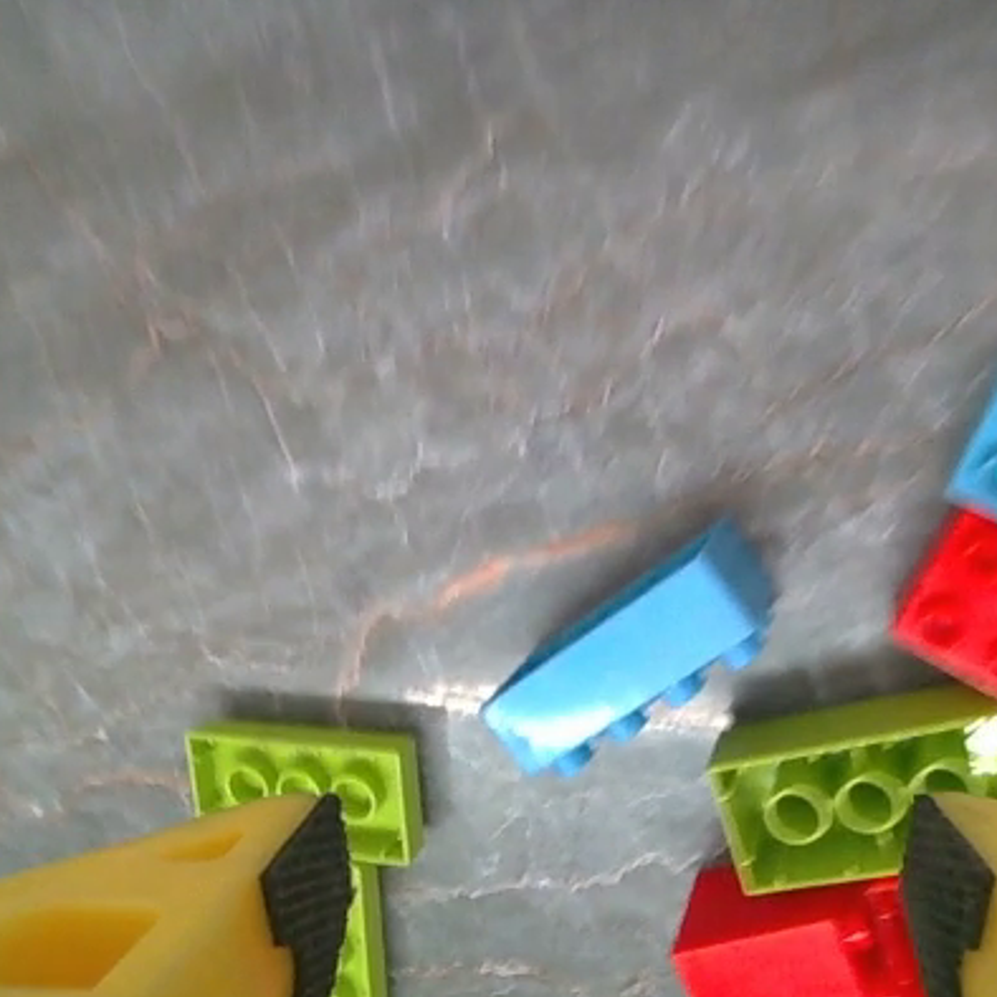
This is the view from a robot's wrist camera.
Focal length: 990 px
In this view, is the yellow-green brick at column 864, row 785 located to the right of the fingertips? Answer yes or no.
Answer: Yes.
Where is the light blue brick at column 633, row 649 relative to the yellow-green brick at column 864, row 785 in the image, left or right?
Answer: left
